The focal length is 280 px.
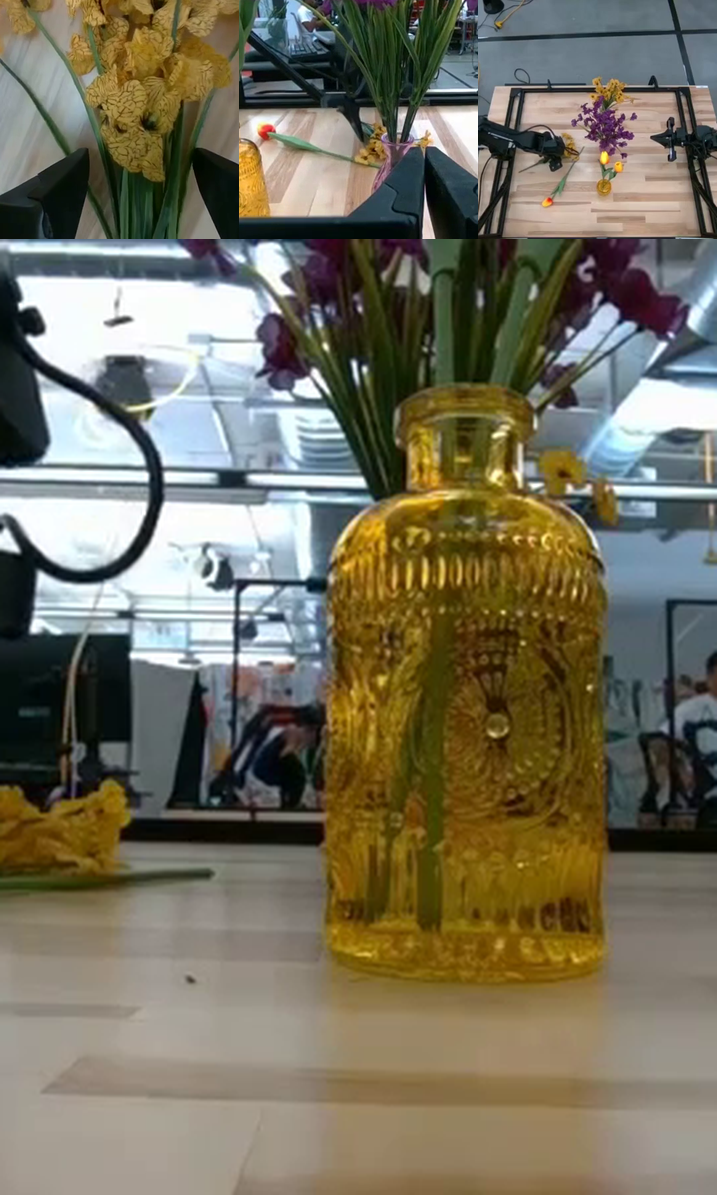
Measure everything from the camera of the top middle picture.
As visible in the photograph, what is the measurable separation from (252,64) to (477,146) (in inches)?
34.16

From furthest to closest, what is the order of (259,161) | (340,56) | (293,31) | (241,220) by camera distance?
(293,31) > (340,56) > (259,161) > (241,220)

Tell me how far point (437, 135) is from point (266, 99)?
500 mm

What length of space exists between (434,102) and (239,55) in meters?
0.598

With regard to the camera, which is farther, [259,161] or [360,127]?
[360,127]

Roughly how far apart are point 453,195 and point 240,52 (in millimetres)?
272

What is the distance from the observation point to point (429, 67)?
0.257 meters

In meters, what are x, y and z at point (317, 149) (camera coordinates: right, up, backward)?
(-0.074, -0.056, -0.535)

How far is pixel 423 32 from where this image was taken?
0.246 meters

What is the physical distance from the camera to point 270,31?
1.237 metres

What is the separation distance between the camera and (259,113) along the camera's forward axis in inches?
29.70

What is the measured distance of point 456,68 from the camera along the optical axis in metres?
4.654

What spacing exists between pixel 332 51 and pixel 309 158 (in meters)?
0.628

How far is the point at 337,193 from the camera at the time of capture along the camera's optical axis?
1.344 ft

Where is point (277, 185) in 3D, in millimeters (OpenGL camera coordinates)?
(-119, -100, -436)

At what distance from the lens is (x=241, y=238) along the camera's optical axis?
37mm

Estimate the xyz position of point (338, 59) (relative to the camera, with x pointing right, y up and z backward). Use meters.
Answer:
(-0.070, 0.228, -1.055)

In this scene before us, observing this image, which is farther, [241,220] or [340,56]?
[340,56]

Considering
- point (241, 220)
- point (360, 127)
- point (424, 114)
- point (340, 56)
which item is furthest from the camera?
point (340, 56)

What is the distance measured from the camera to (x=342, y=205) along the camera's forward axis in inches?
15.11

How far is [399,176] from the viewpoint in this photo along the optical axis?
0.250ft

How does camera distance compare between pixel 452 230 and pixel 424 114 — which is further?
pixel 424 114

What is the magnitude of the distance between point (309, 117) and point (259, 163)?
37.8 centimetres
